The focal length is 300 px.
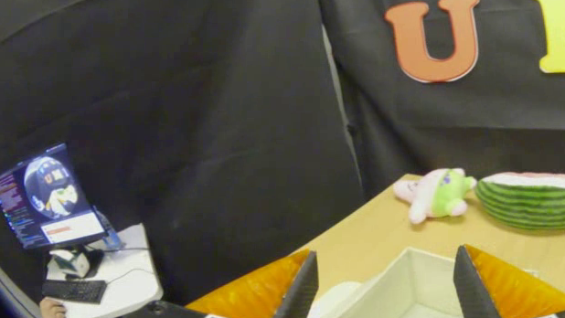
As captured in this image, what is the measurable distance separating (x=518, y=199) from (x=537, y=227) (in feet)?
0.30

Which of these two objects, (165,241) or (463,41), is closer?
(463,41)

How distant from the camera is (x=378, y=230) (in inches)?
30.30

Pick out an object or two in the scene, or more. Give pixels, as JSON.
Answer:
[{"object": "dark keyboard", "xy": [73, 291]}, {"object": "small white side table", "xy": [122, 288]}]

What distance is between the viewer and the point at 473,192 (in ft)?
2.47

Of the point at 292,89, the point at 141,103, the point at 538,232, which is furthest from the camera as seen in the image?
the point at 292,89

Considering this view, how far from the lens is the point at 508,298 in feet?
0.24

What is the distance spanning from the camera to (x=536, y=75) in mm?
581

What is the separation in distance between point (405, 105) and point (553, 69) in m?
0.54

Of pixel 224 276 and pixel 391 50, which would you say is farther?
pixel 224 276

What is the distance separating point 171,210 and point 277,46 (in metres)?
0.80

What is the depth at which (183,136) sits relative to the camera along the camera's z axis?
1.05 metres

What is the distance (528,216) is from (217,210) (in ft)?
3.30

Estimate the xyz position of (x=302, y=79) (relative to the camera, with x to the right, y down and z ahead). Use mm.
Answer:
(64, -346, 1124)

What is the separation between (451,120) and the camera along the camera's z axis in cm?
85.9

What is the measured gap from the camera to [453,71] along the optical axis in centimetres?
80.2

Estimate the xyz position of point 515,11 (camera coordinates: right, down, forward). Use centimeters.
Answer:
(62.5, -50.3, 56.7)

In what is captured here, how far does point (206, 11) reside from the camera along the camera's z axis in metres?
0.97
